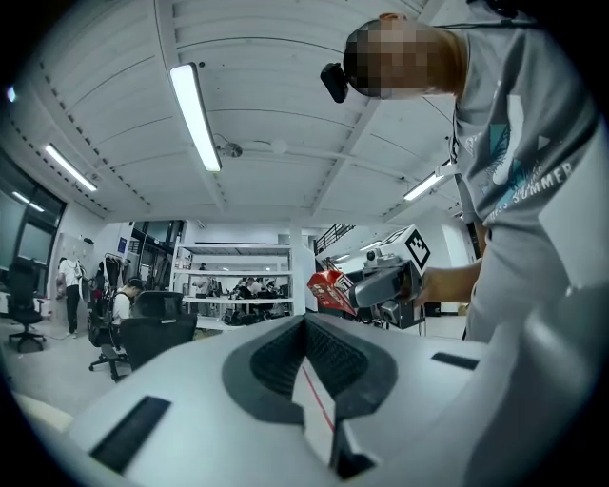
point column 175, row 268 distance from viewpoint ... 1.84 m
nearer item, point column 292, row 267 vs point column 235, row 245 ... point column 235, row 245
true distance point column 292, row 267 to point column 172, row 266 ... 2.05 m
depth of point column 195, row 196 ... 2.38 m
